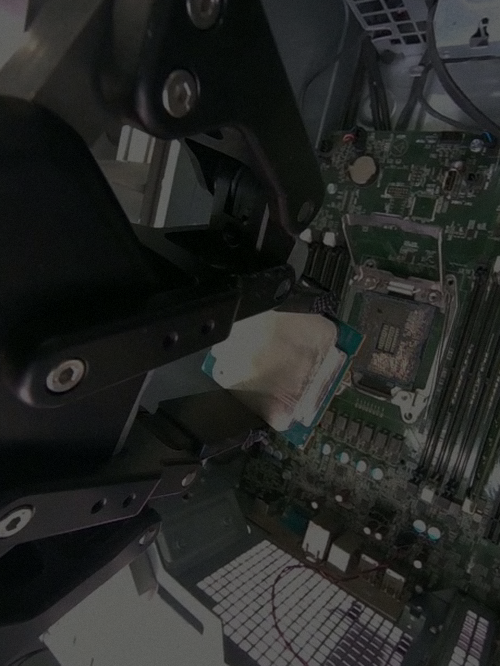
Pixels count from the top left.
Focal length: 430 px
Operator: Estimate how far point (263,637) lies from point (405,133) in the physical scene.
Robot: about 32.7 cm
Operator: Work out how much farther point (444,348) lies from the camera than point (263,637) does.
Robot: about 5.0 cm
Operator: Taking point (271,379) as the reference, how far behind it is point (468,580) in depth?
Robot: about 12.5 cm
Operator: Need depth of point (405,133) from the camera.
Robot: about 29.9 cm
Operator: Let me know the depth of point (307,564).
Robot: about 29.7 cm
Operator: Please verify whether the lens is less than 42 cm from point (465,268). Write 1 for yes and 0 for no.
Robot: 1
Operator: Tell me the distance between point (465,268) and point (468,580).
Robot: about 19.8 cm
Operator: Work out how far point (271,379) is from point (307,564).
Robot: about 21.3 cm
